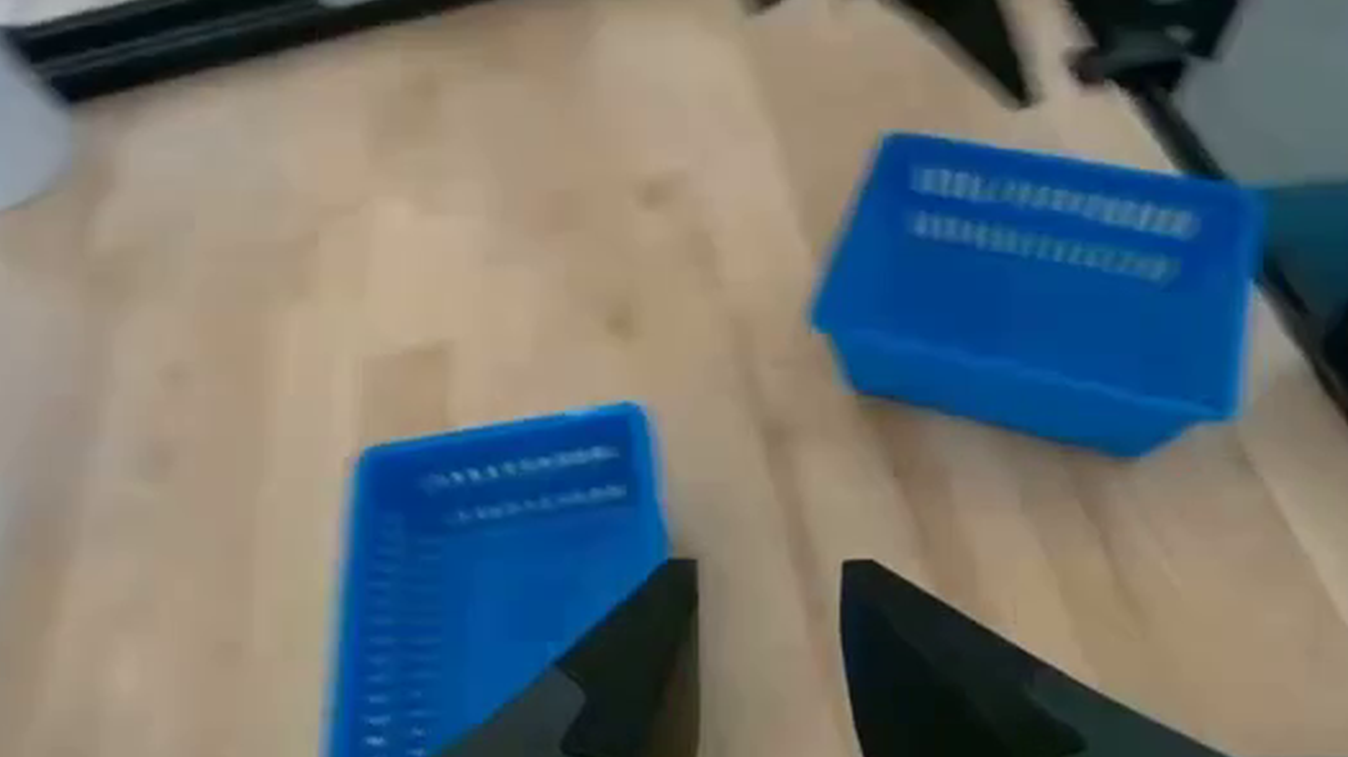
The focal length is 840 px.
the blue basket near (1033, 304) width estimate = 0.149 meters
